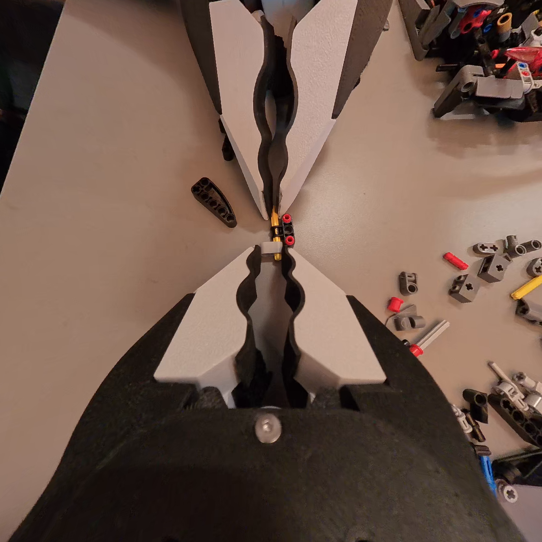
Input: Which sits in front relative to the camera, pixel (155, 72) or pixel (431, 314)?
Output: pixel (431, 314)
Input: Which sits in front relative to the camera, pixel (288, 203) or pixel (265, 41)?
Output: pixel (265, 41)
Input: Which sits in front relative to the camera, pixel (5, 434) or pixel (136, 130)?
Output: pixel (5, 434)
Input: distance from camera to pixel (348, 229) (metres)?
Output: 0.162 m
